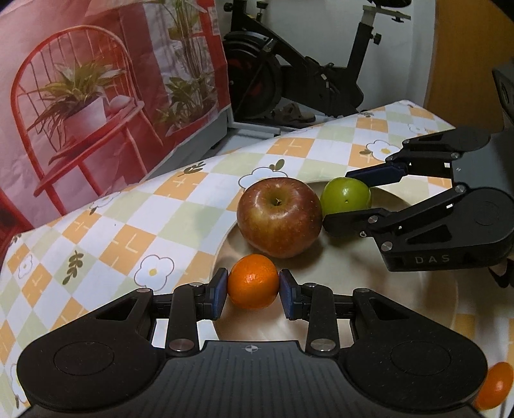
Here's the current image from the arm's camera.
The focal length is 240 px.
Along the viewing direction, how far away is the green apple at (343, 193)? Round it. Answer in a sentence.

The z-distance from the camera to the green apple at (343, 193) is 19 centimeters.

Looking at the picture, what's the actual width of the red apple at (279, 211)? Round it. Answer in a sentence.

The width across the red apple at (279, 211) works out to 6 centimeters.

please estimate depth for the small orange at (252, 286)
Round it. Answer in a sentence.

The small orange at (252, 286) is at a depth of 14 centimeters.

